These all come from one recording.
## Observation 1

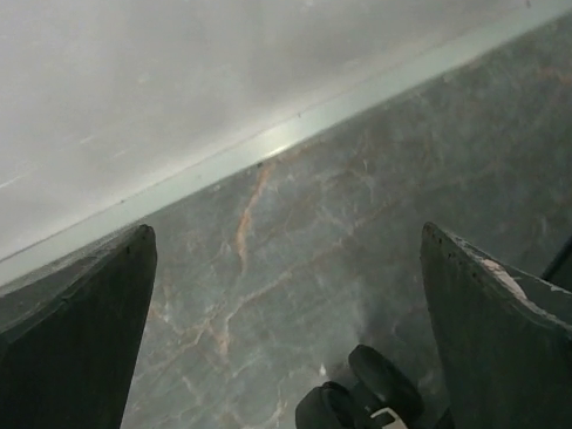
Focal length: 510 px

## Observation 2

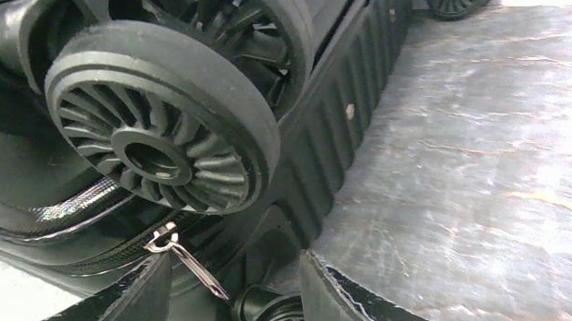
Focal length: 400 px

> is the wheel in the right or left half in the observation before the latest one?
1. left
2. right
2.
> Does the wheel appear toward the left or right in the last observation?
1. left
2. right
1.
